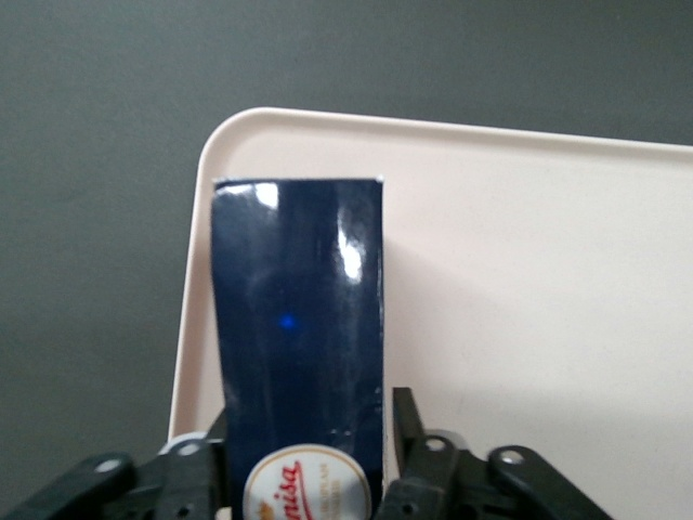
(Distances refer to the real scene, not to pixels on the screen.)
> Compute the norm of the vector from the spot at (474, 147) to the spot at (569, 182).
approx. 2 in
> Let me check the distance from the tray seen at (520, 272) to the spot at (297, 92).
approx. 6 in
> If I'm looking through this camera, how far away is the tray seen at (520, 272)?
approx. 8 in
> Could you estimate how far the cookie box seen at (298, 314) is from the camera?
approx. 4 in
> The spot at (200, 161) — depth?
approx. 8 in
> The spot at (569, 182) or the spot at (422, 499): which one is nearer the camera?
the spot at (422, 499)
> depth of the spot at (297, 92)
approx. 8 in
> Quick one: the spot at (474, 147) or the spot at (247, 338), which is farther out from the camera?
the spot at (474, 147)
